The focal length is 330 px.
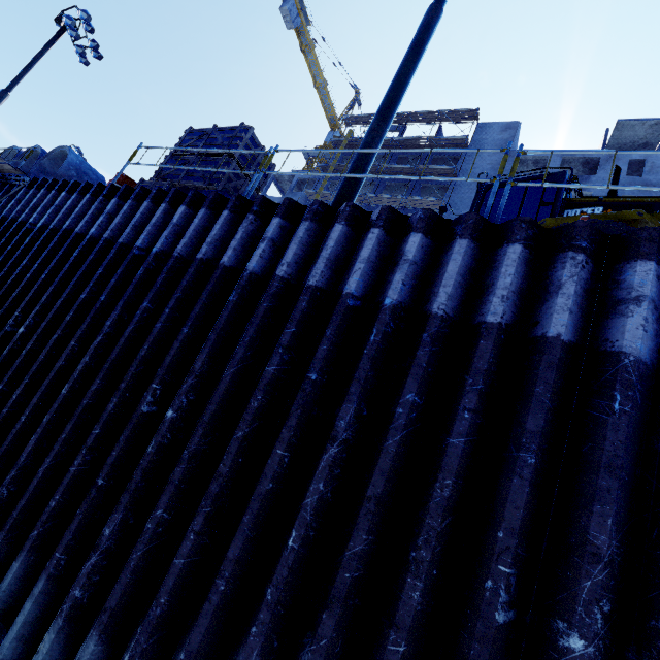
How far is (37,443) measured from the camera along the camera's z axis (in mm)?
4465

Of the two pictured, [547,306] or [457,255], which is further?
[457,255]

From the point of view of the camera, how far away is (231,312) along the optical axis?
4.21m

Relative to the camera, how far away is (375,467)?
2.88 metres

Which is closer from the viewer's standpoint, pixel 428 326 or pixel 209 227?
pixel 428 326

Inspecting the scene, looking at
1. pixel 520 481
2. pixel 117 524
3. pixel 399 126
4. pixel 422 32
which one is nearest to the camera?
pixel 520 481

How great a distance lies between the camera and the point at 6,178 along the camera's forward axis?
29.3 ft

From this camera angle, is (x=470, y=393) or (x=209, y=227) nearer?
(x=470, y=393)

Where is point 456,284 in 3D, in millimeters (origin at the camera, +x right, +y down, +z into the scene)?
(1277, -464, 3336)

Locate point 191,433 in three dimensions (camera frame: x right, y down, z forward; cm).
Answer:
(-160, 120, 382)

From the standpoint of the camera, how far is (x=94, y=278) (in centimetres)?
554

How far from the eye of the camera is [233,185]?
750 centimetres

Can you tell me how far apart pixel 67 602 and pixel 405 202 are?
35466mm

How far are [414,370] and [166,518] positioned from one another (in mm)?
2945

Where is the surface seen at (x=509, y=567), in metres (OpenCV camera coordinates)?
(1.27, 1.67, 2.32)

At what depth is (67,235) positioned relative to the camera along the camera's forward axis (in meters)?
6.63

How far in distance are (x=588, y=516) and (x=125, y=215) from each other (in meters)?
7.57

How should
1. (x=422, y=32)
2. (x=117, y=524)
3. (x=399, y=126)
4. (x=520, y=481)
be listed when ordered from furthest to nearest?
(x=399, y=126), (x=422, y=32), (x=117, y=524), (x=520, y=481)

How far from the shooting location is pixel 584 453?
8.20ft

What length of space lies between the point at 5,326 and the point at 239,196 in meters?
4.89

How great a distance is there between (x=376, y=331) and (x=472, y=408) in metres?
1.14

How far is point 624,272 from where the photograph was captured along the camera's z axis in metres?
2.88

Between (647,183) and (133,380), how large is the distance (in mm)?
38419
